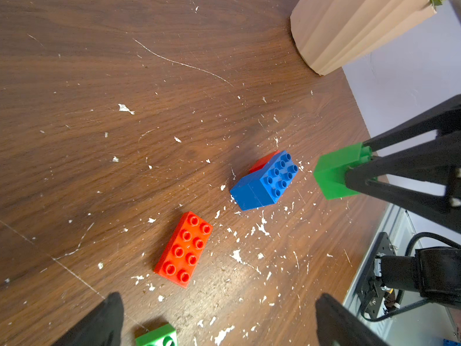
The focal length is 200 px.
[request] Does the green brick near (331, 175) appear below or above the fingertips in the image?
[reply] above
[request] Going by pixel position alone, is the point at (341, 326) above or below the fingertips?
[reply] below
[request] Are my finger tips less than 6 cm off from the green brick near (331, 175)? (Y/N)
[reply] N
